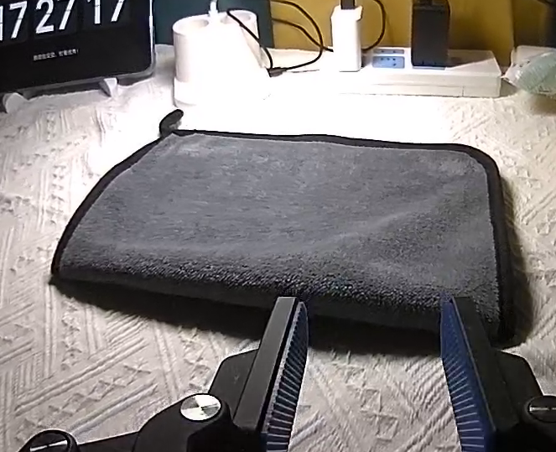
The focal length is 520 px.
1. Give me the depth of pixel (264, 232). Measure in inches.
Roughly 14.1 inches.
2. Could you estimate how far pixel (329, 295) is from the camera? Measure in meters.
It's about 0.289 meters away.
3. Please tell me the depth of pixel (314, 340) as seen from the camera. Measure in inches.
Roughly 11.6 inches from the viewpoint.
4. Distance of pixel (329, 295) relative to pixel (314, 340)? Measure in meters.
0.029 meters
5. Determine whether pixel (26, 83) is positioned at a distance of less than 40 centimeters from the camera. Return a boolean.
False
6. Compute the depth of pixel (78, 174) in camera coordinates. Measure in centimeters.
I'd estimate 45.4 centimeters.
